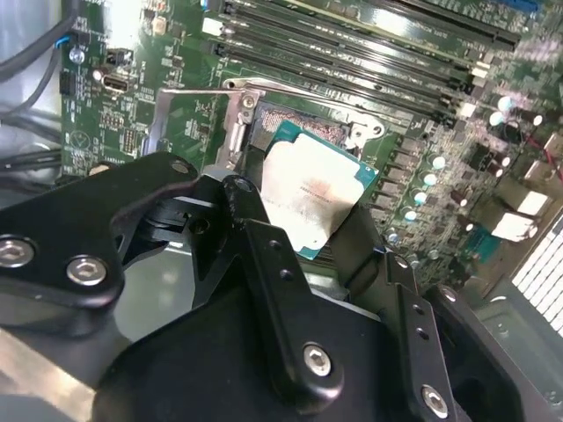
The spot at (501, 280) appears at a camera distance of 24.1 cm.
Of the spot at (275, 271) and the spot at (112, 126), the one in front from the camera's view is the spot at (275, 271).
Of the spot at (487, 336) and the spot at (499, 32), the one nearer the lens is the spot at (487, 336).
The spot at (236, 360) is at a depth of 6.4 cm.
